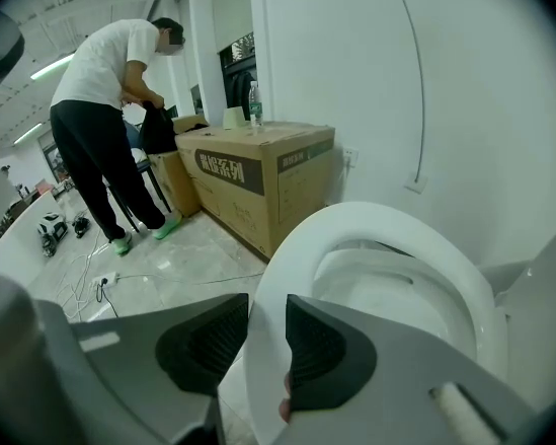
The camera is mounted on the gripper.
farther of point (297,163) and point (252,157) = point (297,163)
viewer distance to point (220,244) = 33.3 inches
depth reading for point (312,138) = 19.6 inches
